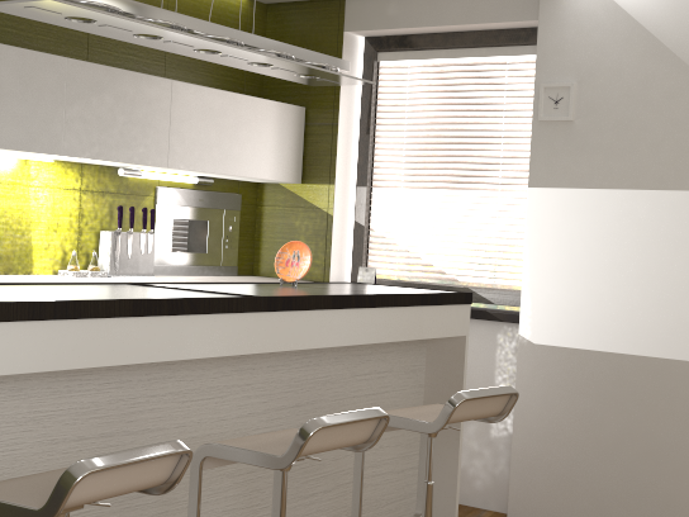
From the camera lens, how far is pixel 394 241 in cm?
629

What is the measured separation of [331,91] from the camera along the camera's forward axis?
6302 mm

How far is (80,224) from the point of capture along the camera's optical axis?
5546 millimetres

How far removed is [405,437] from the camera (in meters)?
5.05

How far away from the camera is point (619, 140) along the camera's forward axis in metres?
5.19

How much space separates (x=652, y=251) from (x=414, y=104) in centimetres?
173

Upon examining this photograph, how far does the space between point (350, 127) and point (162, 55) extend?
1117mm

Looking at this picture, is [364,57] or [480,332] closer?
[480,332]

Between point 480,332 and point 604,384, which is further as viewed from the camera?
point 480,332

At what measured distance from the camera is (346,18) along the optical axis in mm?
6251

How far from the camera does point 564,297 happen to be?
5.34 meters

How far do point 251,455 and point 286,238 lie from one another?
3375 mm

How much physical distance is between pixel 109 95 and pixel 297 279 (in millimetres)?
1292

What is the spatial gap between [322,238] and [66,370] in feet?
9.82

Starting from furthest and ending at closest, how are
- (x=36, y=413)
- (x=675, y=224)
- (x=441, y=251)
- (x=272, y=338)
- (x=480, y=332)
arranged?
(x=441, y=251)
(x=480, y=332)
(x=675, y=224)
(x=272, y=338)
(x=36, y=413)

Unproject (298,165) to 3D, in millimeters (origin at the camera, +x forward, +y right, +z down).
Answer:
(6364, -258, -524)

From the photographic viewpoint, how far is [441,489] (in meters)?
5.10

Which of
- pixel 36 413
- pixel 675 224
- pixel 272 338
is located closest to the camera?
pixel 36 413

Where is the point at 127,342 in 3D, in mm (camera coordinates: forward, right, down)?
(3366, -643, 250)

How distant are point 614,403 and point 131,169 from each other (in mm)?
2631

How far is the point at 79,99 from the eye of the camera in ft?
16.6

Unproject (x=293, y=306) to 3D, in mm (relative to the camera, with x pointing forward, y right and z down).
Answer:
(3992, -180, 169)
